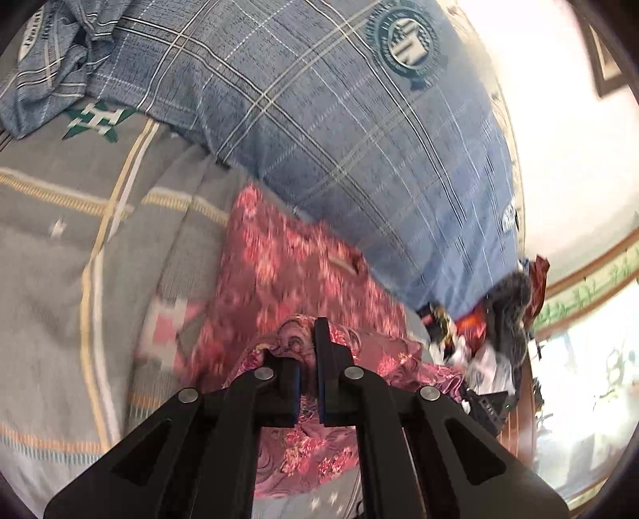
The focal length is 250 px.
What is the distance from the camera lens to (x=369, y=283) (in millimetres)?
431

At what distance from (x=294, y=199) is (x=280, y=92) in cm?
15.9

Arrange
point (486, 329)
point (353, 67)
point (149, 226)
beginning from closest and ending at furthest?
point (149, 226)
point (353, 67)
point (486, 329)

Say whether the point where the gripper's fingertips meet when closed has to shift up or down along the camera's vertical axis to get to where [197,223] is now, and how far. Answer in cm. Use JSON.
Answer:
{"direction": "up", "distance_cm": 7.3}

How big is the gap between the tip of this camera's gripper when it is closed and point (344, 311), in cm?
19.6

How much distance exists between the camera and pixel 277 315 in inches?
8.87

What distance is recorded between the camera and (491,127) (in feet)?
1.073

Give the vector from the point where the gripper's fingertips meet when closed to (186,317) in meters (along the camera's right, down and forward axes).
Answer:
(-0.098, 0.008, 0.044)

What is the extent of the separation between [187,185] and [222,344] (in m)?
0.158

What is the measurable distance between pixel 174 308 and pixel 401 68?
0.386 m

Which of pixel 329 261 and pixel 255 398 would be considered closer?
pixel 255 398

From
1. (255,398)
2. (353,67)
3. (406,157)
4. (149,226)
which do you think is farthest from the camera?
(406,157)

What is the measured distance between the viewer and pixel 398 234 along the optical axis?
429 millimetres

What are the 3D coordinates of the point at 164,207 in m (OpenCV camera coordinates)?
(-0.129, -0.049, 0.187)

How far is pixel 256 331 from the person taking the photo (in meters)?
0.203

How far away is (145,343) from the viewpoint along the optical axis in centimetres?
14.2

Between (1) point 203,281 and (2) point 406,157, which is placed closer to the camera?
(1) point 203,281

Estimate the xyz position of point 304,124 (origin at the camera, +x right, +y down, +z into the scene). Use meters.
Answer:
(-0.008, -0.181, 0.284)

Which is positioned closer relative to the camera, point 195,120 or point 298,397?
point 298,397

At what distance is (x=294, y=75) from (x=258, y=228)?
0.197 metres

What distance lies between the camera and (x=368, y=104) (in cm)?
28.0

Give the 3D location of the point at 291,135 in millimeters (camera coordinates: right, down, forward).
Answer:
(-25, -167, 291)

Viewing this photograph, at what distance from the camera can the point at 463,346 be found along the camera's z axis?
26.99 inches

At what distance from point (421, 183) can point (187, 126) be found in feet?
1.190

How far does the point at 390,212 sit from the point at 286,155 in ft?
0.637

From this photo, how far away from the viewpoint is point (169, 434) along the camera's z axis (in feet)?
0.155

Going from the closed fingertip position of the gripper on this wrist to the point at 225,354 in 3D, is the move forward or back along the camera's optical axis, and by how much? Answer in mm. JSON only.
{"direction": "forward", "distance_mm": 46}
